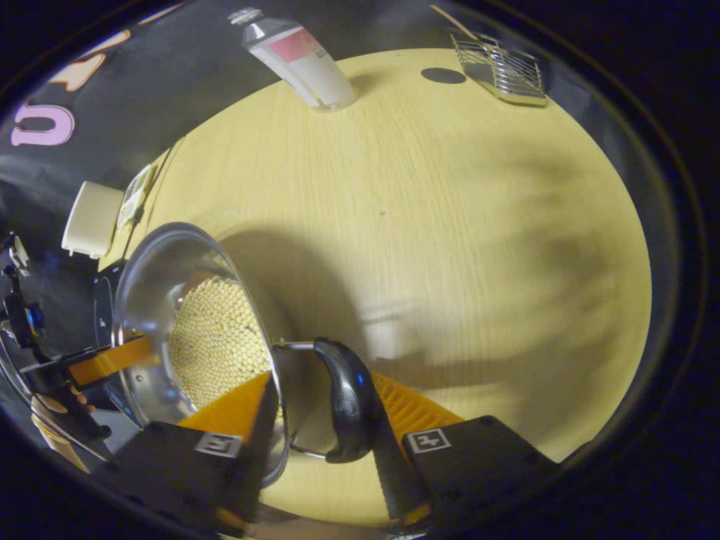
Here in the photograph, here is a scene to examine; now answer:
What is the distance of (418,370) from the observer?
0.135 m

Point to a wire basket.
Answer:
(503,71)

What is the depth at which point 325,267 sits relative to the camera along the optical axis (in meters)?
0.169

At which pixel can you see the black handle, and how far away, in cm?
[348,401], 8.7 cm

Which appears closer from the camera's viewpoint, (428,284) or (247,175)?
(428,284)

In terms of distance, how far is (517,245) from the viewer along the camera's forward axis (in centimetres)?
13.0

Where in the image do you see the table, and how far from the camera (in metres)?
(435, 224), 0.151 metres

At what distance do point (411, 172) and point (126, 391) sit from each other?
384mm

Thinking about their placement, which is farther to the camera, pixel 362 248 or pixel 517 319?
pixel 362 248

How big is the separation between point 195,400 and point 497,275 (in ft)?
0.995

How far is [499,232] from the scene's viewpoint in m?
0.136

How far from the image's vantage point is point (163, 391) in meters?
0.177

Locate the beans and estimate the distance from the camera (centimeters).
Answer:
(213, 338), 18.5 centimeters

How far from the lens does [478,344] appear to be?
0.415 ft

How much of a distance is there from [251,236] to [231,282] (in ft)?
0.165

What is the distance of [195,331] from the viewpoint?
0.194 meters

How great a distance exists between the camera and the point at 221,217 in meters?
0.222

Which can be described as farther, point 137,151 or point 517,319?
point 137,151

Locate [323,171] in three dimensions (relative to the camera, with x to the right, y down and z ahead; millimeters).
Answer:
(-28, -95, 189)

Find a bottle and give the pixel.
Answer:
(299, 59)

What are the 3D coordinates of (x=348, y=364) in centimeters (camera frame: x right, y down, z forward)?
(-0.4, 4.5, 9.6)

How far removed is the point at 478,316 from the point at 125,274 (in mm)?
323
